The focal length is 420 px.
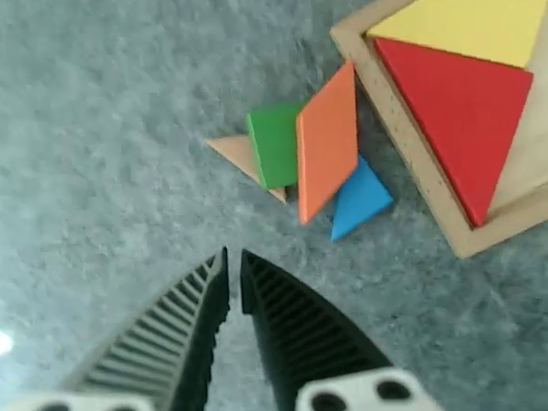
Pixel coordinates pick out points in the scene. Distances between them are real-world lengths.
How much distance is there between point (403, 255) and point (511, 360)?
74 mm

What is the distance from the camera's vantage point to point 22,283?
20.9 centimetres

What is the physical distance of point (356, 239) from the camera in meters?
0.19

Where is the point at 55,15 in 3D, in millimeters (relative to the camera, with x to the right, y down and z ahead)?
(-102, -89, 194)

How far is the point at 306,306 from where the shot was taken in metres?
0.10

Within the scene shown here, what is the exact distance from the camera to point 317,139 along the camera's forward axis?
0.18 meters

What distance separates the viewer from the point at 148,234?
19.6 centimetres

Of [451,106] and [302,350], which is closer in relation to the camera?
[302,350]

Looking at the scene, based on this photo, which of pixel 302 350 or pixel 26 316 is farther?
pixel 26 316

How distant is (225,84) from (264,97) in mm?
18

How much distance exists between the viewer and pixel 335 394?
0.07m

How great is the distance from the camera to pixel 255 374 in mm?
205

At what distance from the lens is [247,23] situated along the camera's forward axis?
18.7 cm

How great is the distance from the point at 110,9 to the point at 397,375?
0.631 feet

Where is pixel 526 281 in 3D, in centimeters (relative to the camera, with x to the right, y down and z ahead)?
(11.5, 3.5, 19.5)
